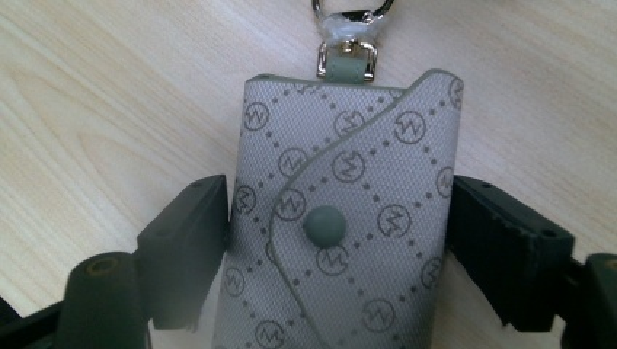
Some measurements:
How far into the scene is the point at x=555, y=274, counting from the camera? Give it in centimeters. 6.2 centimeters.
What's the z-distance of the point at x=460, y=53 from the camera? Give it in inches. 4.1 inches.
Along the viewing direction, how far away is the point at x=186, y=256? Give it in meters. 0.066 meters.
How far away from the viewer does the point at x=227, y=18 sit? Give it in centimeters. 11.5 centimeters.
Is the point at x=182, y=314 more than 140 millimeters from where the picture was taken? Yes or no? No.
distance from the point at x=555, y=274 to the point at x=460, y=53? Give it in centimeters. 7.4 centimeters.
